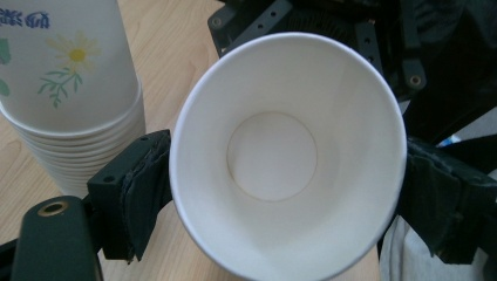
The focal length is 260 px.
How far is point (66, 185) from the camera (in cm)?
17.7
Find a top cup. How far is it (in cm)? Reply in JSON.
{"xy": [69, 81], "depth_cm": 11.3}
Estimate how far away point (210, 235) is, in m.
0.091
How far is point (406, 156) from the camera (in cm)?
7.7
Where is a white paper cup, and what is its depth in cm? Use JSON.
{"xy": [287, 162], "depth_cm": 13.5}
